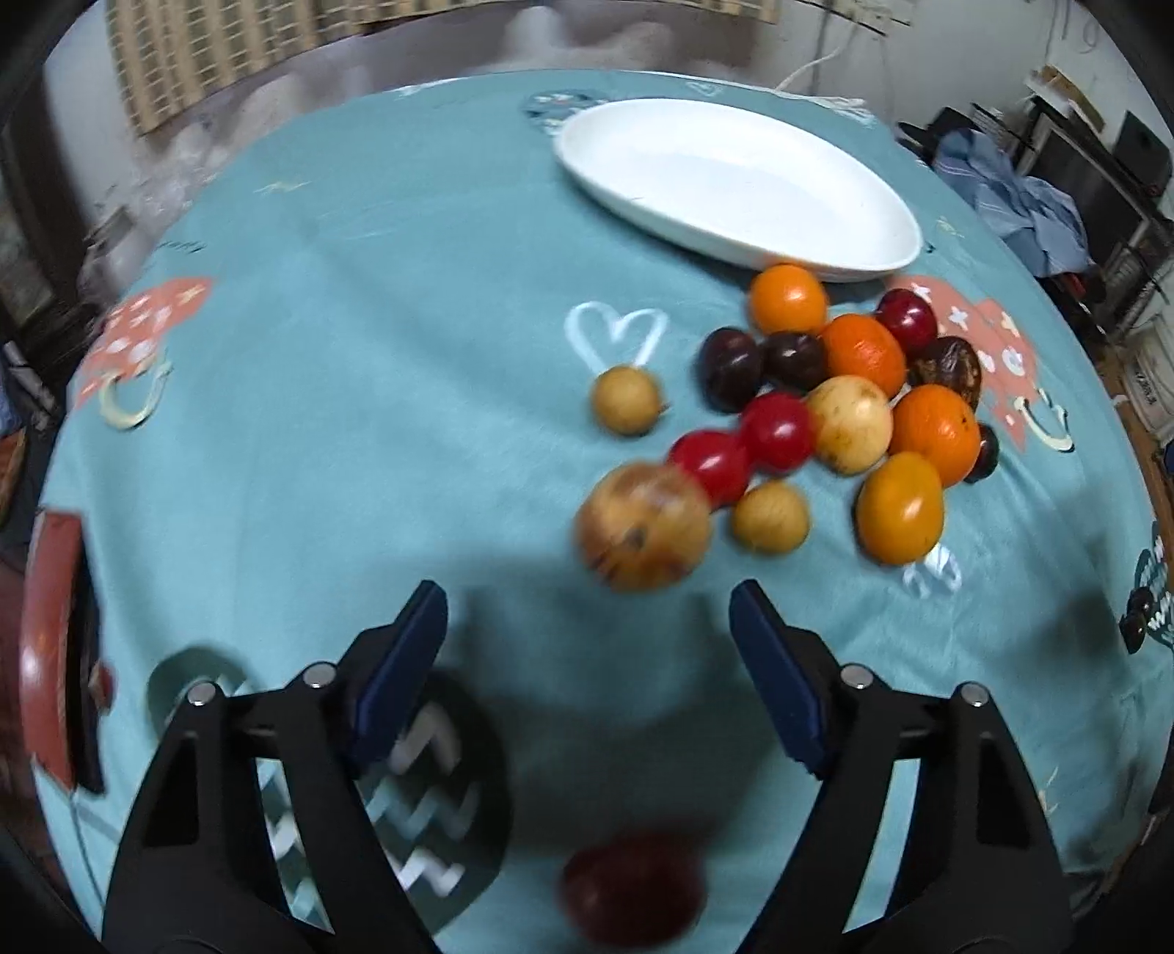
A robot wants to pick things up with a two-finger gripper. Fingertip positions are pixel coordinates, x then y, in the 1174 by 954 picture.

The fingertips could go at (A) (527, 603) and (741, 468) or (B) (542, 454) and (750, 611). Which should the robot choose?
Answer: B

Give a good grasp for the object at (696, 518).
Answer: [[554, 494], [727, 578]]

